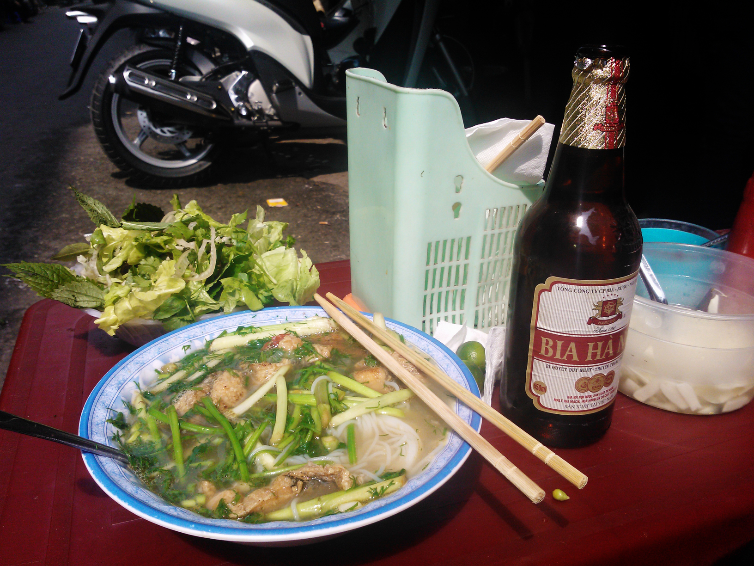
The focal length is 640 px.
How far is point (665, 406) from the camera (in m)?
0.435
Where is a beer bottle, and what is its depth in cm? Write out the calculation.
Location: (575, 268)
Opposite edges: (551, 444), (602, 45)
Size in the image = √((602 − 551)² + (444 − 45)²) = 402 px
Actual size ≈ 22.5 cm
Depth = focal length × actual size / size in the image = 640 × 22.5 / 402 = 35.8 cm
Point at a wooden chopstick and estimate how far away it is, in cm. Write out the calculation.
Location: (467, 397)
Opposite edges: (326, 295), (584, 485)
Size in the image = √((584 − 326)² + (485 − 295)²) = 320 px
Actual size ≈ 17.5 cm
Depth = focal length × actual size / size in the image = 640 × 17.5 / 320 = 35.0 cm
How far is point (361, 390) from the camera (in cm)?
42.6
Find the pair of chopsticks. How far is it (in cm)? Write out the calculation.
Location: (443, 408)
Opposite edges: (314, 295), (581, 488)
Size in the image = √((581 − 314)² + (488 − 295)²) = 329 px
Actual size ≈ 18.1 cm
Depth = focal length × actual size / size in the image = 640 × 18.1 / 329 = 35.2 cm
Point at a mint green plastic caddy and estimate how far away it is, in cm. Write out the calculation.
Location: (425, 208)
Opposite edges: (373, 70), (468, 323)
Size in the image = √((468 − 373)² + (323 − 70)²) = 270 px
Actual size ≈ 19.1 cm
Depth = focal length × actual size / size in the image = 640 × 19.1 / 270 = 45.3 cm
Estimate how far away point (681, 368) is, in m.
0.417
